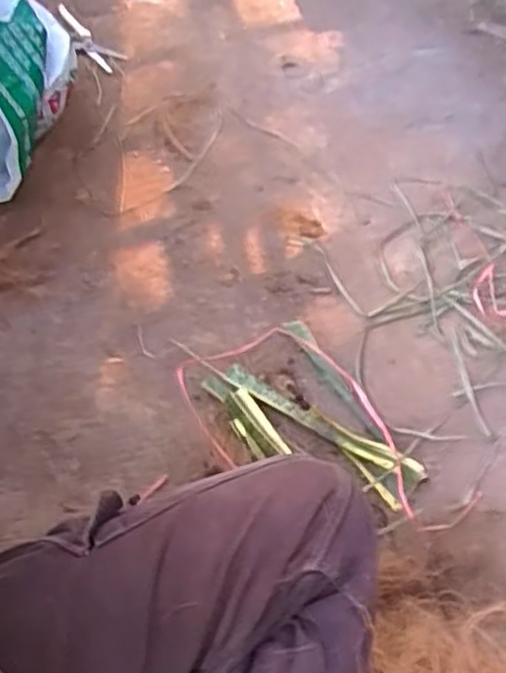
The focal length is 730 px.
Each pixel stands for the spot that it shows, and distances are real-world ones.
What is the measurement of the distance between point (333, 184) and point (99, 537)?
2.365 feet

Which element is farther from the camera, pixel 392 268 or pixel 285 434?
pixel 392 268

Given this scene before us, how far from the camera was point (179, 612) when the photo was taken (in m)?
0.558

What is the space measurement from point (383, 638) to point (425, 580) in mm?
126

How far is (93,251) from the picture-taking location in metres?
1.003

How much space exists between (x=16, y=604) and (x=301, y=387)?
1.544 ft

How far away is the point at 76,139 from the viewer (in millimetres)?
1089

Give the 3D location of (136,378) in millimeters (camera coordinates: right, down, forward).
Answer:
(-145, 53, 890)

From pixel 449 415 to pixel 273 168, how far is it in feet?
1.525

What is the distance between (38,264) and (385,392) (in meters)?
0.481

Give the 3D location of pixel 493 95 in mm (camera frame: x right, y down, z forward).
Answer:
(401, -406, 1325)

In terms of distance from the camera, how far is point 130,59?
1217 mm

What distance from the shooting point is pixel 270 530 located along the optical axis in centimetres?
59.6

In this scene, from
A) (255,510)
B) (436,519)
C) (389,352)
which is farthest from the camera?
(389,352)

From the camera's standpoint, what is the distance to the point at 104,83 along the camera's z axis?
1.167 m

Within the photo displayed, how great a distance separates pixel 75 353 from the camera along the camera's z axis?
2.943ft

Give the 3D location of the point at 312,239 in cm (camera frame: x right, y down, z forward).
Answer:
(8.2, -13.7, 107.9)

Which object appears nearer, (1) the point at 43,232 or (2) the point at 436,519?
(2) the point at 436,519

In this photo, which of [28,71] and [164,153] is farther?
[164,153]

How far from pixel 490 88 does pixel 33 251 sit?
2.774ft

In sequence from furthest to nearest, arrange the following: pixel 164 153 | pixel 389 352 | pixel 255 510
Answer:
pixel 164 153 → pixel 389 352 → pixel 255 510

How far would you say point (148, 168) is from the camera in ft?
3.607

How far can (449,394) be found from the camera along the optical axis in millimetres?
946
